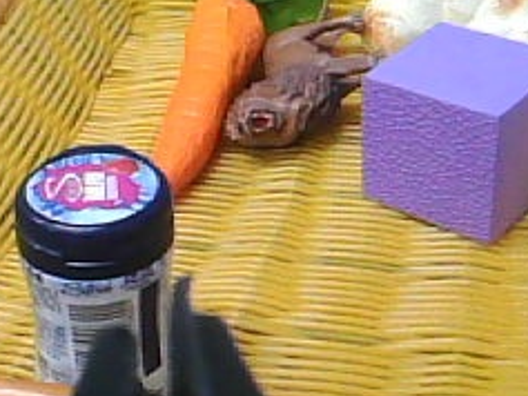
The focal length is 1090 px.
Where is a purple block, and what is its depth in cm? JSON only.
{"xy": [464, 110], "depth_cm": 41.1}
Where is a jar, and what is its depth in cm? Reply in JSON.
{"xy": [96, 205], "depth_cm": 32.0}
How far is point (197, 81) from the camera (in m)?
0.499
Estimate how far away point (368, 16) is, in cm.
53.5
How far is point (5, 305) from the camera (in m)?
0.406
